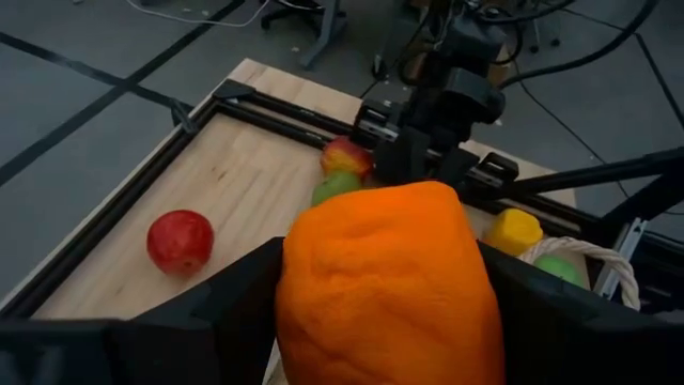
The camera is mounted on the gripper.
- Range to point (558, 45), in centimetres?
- Approximately 279.1 centimetres.
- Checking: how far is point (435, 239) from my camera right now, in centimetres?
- Approximately 8.3 centimetres.
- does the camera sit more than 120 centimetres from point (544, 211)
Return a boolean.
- False
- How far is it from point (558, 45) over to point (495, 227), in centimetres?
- Approximately 301.1 centimetres.
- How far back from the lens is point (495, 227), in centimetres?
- Approximately 52.1 centimetres.
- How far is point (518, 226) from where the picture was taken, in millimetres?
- Approximately 501 millimetres.
